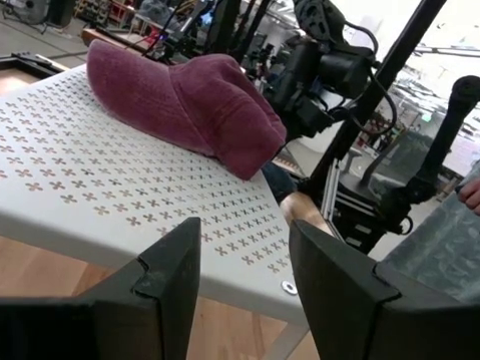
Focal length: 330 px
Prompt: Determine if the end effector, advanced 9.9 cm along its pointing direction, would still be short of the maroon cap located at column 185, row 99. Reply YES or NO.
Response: YES

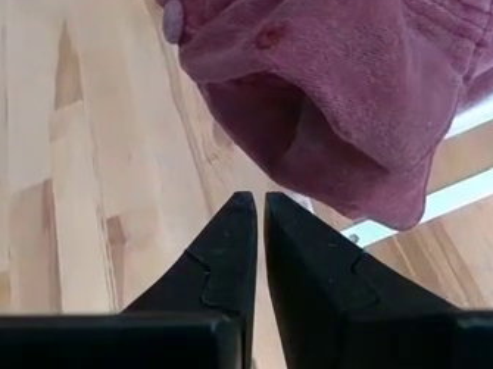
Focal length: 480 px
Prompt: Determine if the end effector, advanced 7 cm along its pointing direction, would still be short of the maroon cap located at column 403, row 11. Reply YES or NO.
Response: NO

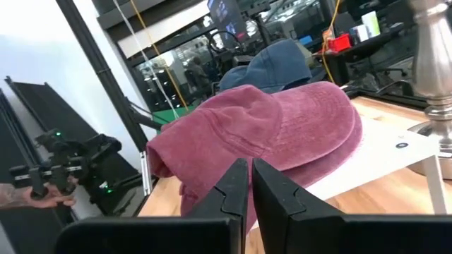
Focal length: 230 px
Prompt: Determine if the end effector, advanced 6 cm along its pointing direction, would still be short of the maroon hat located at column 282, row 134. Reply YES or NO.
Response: YES

